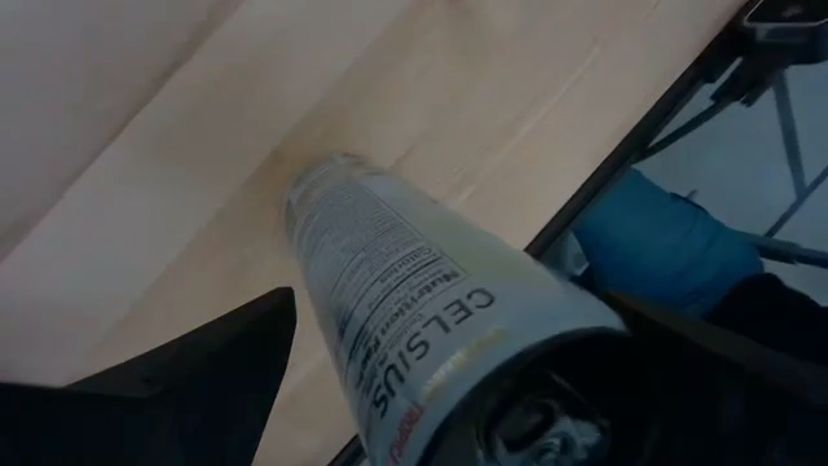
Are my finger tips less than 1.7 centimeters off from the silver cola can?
nope
